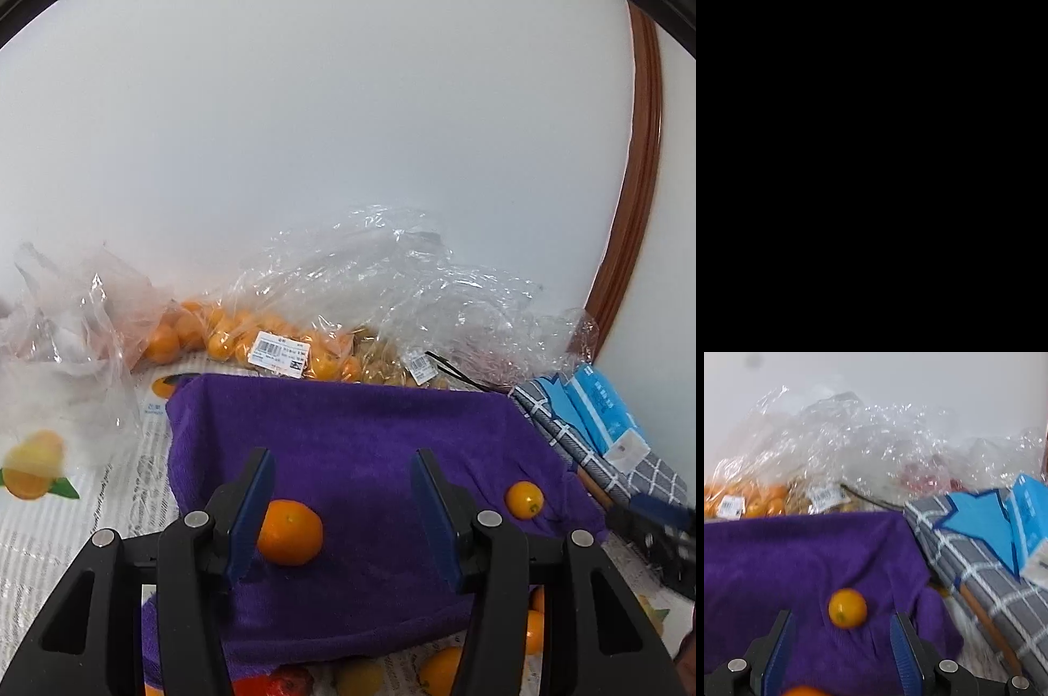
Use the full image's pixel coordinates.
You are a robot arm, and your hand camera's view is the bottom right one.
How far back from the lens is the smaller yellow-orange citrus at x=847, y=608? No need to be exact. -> 8 inches.
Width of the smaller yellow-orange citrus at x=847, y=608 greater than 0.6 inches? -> Yes.
